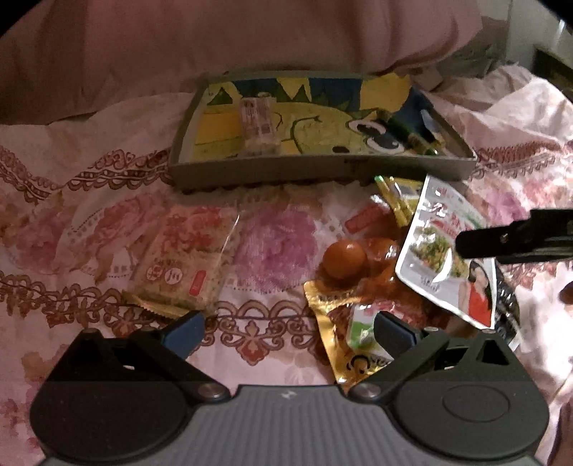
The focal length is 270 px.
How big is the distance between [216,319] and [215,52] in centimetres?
52.6

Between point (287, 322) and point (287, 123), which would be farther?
point (287, 123)

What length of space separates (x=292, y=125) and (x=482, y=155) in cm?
28.7

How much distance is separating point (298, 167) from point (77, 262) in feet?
0.815

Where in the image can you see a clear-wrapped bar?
(256,123)

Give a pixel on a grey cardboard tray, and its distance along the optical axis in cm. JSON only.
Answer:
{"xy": [322, 168], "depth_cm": 25.4}

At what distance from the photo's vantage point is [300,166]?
0.251 metres

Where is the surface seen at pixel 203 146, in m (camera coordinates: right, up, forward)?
(-0.106, 0.126, 0.298)

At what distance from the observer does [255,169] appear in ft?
0.816

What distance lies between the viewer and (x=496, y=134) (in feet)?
0.967

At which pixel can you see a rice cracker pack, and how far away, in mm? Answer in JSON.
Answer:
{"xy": [186, 261], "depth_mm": 196}

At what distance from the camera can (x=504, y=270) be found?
0.672ft

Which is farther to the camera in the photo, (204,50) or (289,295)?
(204,50)

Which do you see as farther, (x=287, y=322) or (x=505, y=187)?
(x=505, y=187)

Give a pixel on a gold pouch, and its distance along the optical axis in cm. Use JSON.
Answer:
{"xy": [336, 315], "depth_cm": 19.0}

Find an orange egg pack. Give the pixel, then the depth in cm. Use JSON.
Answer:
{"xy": [343, 260], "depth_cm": 19.9}

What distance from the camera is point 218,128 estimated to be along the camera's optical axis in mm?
323

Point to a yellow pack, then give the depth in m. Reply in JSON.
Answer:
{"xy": [397, 193], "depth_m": 0.226}

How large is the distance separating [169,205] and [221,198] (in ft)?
0.177

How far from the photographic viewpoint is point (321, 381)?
159 millimetres

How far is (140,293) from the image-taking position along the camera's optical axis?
180 millimetres

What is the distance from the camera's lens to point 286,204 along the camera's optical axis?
253 mm

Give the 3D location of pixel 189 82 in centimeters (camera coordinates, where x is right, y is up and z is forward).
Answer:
(-19.8, 33.0, 42.4)
